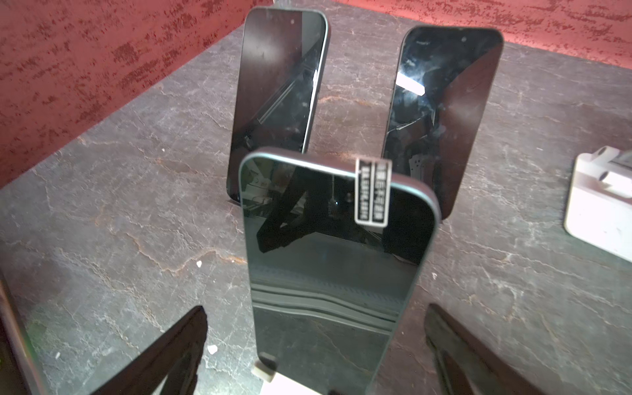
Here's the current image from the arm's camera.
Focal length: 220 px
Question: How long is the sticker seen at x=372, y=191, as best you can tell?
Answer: about 2.2 cm

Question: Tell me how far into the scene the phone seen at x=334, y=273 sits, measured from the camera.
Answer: about 9.0 cm

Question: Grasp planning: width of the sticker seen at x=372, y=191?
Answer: about 1.1 cm

